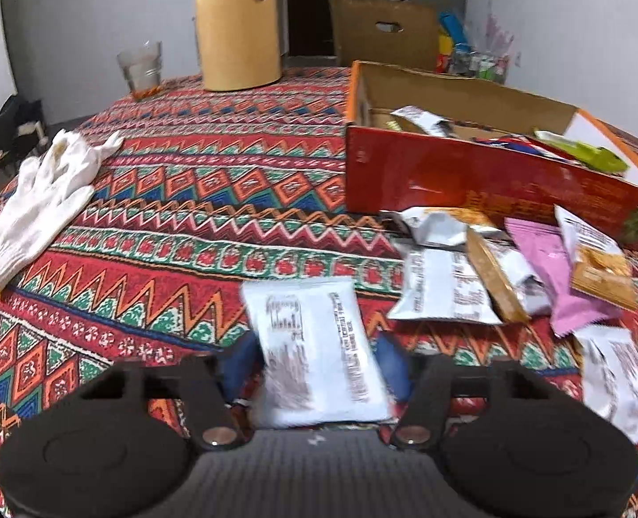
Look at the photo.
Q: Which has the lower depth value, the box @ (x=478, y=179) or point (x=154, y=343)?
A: point (x=154, y=343)
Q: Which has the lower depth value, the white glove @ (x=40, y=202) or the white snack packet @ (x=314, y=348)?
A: the white snack packet
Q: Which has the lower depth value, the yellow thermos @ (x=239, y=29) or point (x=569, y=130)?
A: point (x=569, y=130)
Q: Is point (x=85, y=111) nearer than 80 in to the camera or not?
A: no
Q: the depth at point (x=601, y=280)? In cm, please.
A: about 14.7 cm
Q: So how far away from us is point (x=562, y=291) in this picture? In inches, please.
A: about 6.3 in
